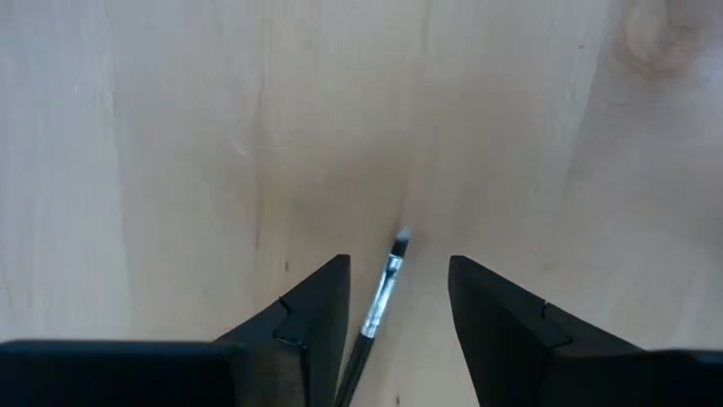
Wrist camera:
> In tool terms, how much left/right and up/down until the tool tip points at the thin brush located at 383,299?
Left: 0.4 cm, then down: 1.6 cm
> camera to the thin brush located at 383,299 distance pls
(a) 6.8 cm (b) 3.7 cm (c) 12.3 cm
(c) 12.3 cm
